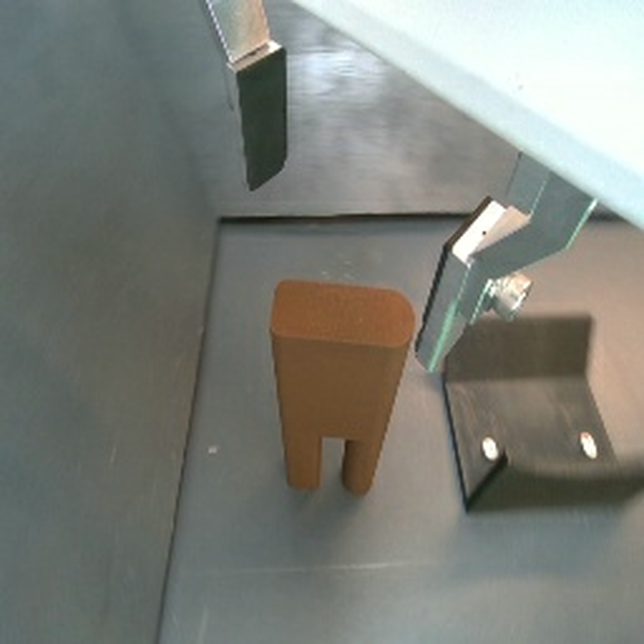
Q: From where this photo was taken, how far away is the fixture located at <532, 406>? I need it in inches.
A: Approximately 12.3in.
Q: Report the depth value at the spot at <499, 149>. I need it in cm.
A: Approximately 39.8cm.
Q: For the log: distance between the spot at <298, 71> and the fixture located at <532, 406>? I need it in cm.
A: Approximately 31.3cm.
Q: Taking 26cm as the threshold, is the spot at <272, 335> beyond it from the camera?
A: Nope.
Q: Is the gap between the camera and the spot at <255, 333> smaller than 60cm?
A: Yep.
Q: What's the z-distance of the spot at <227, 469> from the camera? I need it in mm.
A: Approximately 298mm.
